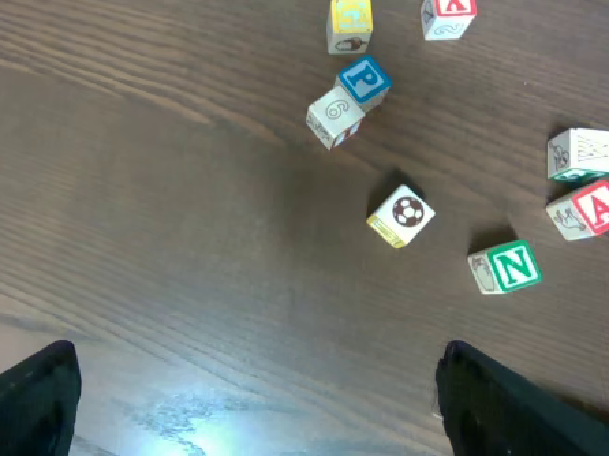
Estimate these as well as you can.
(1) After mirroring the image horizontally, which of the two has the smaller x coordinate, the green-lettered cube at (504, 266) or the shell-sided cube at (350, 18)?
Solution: The green-lettered cube
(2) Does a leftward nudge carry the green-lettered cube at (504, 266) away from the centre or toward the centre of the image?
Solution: Toward the centre
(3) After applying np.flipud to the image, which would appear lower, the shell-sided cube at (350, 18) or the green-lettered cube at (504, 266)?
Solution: The shell-sided cube
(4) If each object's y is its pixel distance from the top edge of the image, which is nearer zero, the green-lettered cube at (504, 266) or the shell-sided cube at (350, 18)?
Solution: The shell-sided cube
